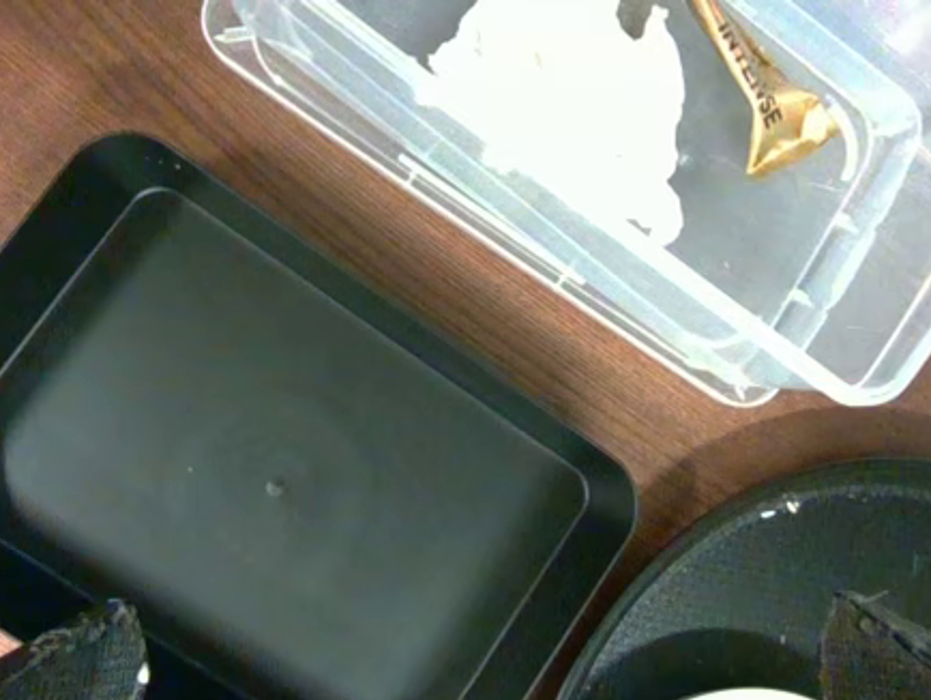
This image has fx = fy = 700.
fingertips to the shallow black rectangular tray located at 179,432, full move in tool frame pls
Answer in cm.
left 13.7, then down 8.0, then forward 19.5

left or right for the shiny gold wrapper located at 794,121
right

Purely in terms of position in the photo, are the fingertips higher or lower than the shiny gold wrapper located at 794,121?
lower

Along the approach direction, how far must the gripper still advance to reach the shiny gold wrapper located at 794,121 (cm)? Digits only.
27.6

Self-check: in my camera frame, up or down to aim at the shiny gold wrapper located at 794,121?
up

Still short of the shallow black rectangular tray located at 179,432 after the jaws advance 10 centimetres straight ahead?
yep

